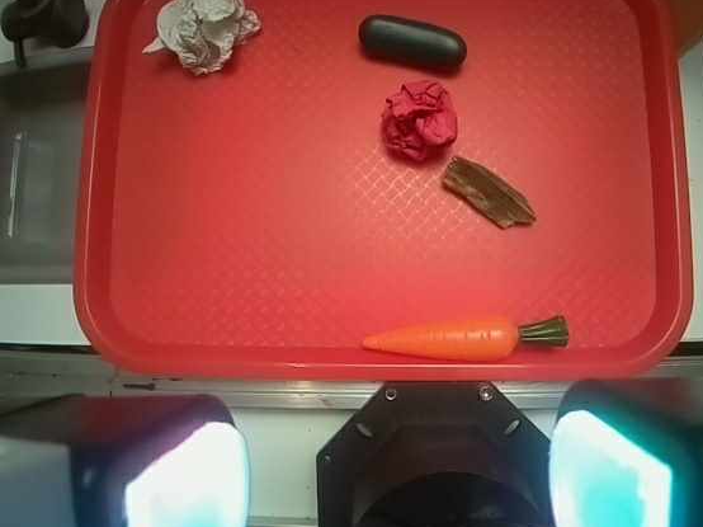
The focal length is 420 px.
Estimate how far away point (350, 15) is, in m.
0.298
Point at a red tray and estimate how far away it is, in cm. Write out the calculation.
Pixel: (381, 353)
Opposite edges: (83, 167), (684, 167)
Size in pixels = 684 - 83 = 601 px
True size: about 41.6 cm
Distance = focal length * true size / size in pixels = 420 * 41.6 / 601 = 29.1 cm
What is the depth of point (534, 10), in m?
0.293
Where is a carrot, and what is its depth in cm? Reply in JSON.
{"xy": [451, 335], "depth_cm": 26.0}
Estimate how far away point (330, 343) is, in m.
0.283
